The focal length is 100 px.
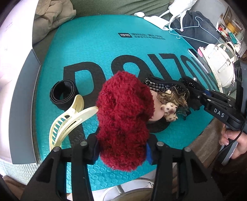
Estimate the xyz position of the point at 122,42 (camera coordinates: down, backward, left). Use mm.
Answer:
(-158, -229, -1)

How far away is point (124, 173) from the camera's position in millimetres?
102

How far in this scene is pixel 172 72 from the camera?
0.204 m

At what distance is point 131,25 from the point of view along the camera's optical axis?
0.311 m

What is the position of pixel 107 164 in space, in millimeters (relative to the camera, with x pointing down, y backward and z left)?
(65, -79, 15)

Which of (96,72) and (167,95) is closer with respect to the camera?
(167,95)

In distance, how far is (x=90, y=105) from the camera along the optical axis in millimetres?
141

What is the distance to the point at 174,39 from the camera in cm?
33.0

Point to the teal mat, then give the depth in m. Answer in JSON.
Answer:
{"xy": [108, 38], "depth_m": 0.231}

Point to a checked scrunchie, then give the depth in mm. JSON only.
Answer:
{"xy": [155, 86], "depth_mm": 149}

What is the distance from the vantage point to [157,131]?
0.443 ft

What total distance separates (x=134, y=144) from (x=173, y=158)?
0.039 meters

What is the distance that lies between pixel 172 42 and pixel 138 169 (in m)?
0.433

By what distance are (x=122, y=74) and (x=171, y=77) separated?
0.146 meters

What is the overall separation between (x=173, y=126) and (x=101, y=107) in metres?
0.124

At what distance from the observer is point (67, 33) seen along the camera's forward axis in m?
0.237

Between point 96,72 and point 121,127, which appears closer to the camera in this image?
point 121,127

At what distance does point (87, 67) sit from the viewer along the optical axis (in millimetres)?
173

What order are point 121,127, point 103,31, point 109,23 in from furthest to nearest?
point 109,23 → point 103,31 → point 121,127
